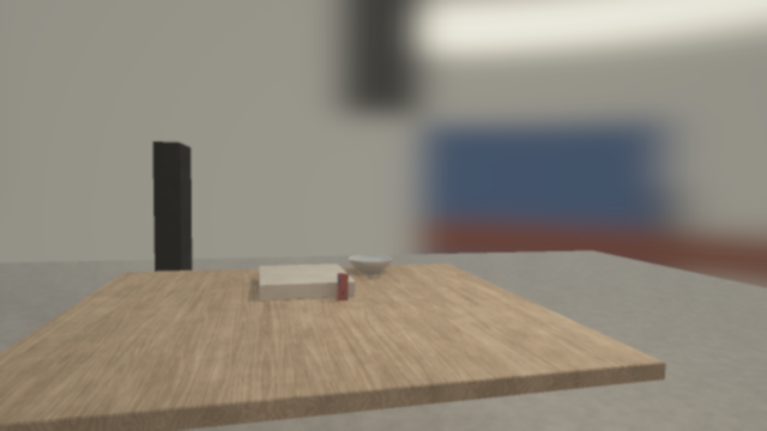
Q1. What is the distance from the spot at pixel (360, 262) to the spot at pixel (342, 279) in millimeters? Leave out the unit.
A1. 305

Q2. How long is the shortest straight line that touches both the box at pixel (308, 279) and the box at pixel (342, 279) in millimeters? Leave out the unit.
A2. 18

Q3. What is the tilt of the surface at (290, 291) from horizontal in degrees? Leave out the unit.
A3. 90

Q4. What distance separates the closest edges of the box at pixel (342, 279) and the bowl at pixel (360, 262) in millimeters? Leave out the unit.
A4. 289

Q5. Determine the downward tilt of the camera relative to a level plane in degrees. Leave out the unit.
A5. 4

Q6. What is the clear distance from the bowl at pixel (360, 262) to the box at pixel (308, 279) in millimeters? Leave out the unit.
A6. 56

